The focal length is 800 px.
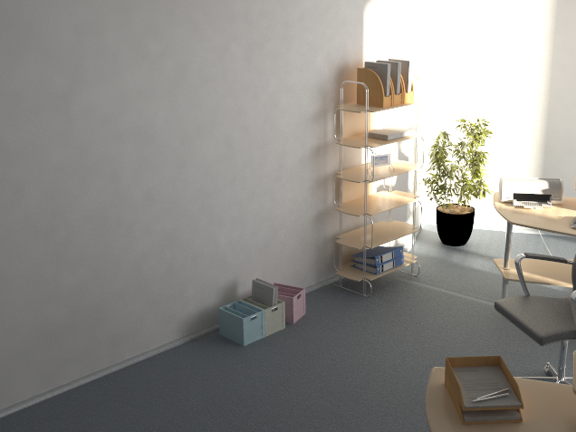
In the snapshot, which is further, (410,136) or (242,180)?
(410,136)

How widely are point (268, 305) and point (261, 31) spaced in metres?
1.80

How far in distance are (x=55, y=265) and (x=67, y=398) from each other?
0.77 m

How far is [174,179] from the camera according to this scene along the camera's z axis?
4.95 metres

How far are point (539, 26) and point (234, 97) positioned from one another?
303 centimetres

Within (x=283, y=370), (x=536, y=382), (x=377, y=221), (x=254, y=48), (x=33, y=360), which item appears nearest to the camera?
(x=536, y=382)

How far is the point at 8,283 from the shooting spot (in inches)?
171

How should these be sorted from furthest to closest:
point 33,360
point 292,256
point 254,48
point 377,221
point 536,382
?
point 377,221
point 292,256
point 254,48
point 33,360
point 536,382

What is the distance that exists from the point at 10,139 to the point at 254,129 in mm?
1674

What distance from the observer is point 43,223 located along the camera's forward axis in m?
4.39

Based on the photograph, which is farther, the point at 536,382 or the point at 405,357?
the point at 405,357

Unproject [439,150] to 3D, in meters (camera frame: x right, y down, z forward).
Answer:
(1.27, -0.55, 6.69)

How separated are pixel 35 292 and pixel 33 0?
1.55 metres

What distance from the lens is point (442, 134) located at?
6.53 meters

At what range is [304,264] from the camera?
5.96 m

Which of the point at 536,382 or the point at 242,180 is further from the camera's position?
the point at 242,180

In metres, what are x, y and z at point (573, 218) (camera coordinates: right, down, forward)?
(1.87, 0.02, 5.19)

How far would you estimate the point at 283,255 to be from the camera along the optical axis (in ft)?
19.0

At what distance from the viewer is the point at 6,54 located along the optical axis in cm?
406

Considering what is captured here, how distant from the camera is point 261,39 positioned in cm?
520

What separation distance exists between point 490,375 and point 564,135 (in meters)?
4.28

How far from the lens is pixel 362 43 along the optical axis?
590 centimetres

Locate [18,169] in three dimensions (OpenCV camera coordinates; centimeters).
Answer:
(-140, -24, 423)
